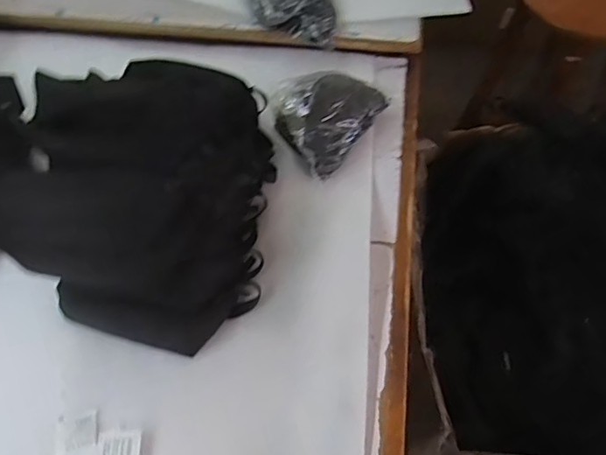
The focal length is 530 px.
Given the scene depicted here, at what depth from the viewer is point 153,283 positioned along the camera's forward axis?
0.49 m

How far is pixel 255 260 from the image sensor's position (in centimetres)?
58.3

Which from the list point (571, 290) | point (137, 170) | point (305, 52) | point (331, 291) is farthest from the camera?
point (571, 290)

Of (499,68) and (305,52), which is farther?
(499,68)

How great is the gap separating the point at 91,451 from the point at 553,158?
2.555 feet

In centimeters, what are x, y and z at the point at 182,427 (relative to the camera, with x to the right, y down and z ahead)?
(-11.7, 19.3, 50.5)

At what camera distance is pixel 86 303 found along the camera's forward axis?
537mm

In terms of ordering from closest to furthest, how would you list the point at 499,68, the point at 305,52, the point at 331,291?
the point at 331,291 < the point at 305,52 < the point at 499,68

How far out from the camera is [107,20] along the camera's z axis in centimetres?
80.8

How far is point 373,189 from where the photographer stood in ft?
2.17

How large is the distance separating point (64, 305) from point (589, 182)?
0.76 m

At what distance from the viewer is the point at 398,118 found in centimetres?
73.4

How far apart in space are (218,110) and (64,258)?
21.0 cm

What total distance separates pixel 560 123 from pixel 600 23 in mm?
463

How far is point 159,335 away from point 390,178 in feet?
1.12

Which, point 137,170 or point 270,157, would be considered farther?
point 270,157

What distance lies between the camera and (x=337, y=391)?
0.51 metres

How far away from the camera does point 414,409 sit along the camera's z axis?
0.70m

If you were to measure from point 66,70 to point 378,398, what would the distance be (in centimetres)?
66.3

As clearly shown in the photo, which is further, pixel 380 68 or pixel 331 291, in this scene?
pixel 380 68

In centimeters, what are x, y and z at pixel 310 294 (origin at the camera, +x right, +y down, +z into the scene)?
(0.8, 7.1, 56.2)

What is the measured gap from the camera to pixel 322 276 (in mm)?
574

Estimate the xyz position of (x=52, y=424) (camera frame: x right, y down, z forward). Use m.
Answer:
(-0.245, 0.193, 0.507)
